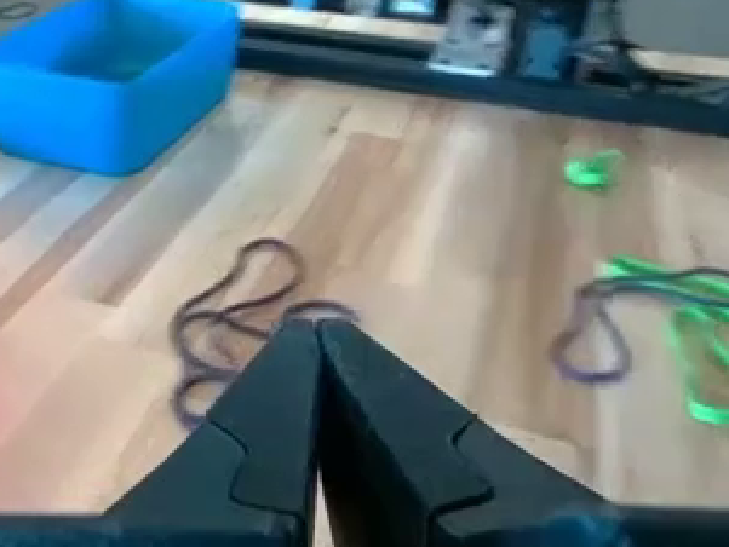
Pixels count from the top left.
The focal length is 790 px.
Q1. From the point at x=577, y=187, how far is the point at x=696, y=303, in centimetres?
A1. 12.4cm

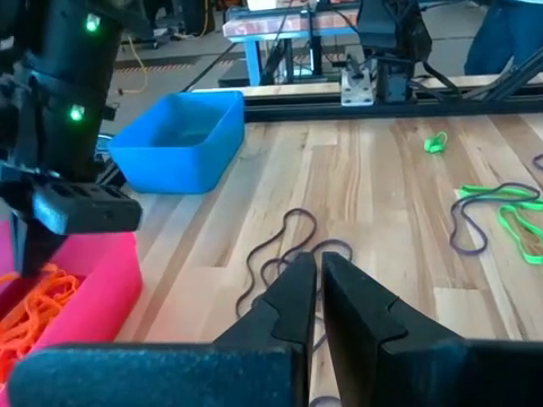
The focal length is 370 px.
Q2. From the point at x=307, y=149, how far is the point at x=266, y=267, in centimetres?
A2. 22.7cm

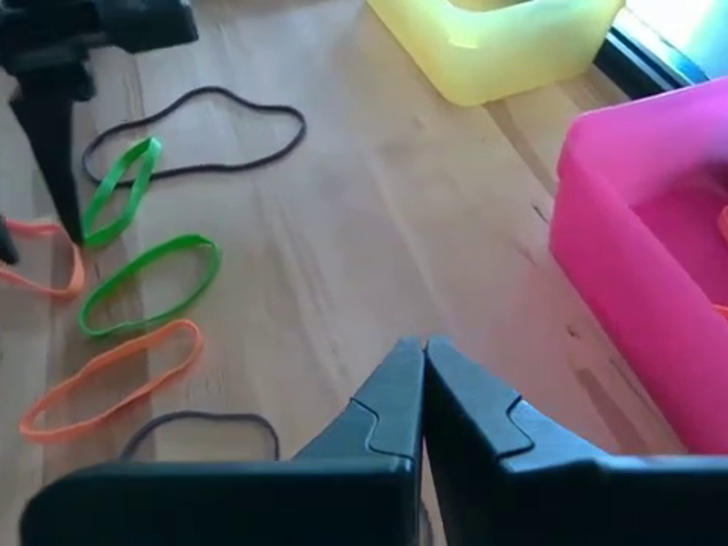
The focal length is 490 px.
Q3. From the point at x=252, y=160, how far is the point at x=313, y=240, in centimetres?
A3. 7.4cm

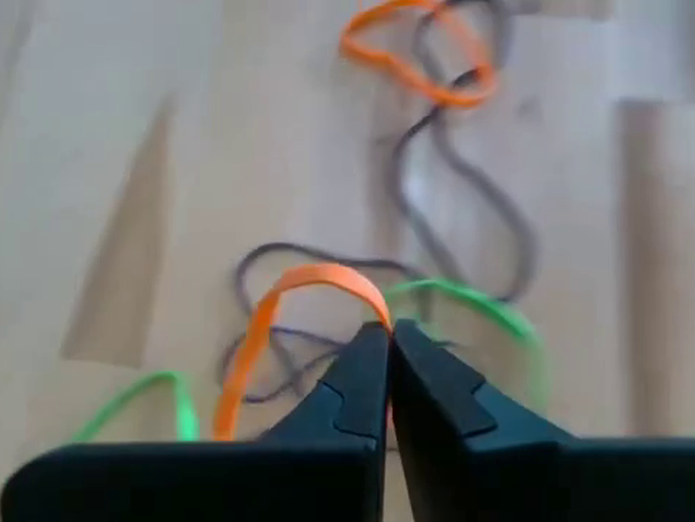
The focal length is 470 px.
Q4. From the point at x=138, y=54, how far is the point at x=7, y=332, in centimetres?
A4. 12.8cm

